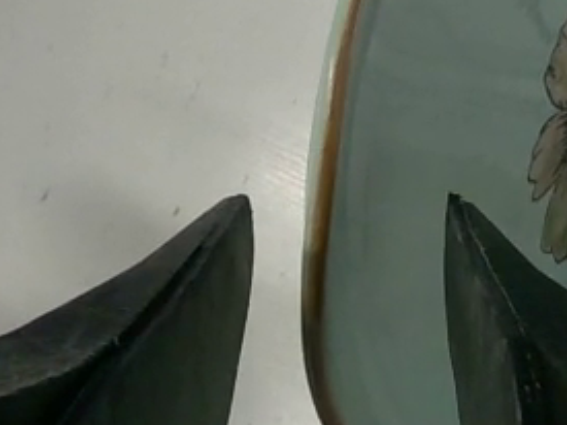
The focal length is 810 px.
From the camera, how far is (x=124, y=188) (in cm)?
61.8

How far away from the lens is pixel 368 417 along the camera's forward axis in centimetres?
15.6

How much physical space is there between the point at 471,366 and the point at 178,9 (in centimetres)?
56.1

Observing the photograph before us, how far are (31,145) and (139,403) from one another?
0.604 metres

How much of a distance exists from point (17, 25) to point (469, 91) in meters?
0.591

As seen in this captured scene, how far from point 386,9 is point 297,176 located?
17.26 inches

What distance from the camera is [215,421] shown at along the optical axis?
0.127 m

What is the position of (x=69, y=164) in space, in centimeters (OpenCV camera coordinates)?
(-16.3, -3.9, 64.1)

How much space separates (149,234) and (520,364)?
538 mm

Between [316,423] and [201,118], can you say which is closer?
[316,423]

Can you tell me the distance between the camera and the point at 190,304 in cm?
10.8

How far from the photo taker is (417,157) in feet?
0.519

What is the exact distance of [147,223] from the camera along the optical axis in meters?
0.605

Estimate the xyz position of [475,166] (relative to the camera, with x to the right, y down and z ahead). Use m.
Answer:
(0.046, -0.011, 0.190)

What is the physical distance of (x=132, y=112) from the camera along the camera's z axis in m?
0.628

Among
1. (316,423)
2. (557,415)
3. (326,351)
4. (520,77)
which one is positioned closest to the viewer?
(557,415)

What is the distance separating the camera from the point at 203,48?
614 millimetres

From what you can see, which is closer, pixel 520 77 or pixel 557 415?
pixel 557 415

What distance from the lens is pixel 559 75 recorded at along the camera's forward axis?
0.227 m

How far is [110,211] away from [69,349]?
1.786 feet

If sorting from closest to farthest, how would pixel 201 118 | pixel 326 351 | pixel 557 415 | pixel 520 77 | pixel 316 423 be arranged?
pixel 557 415 → pixel 326 351 → pixel 520 77 → pixel 316 423 → pixel 201 118

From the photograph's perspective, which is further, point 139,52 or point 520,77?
point 139,52

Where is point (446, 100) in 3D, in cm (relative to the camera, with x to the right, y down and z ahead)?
(3.4, -2.3, 16.5)
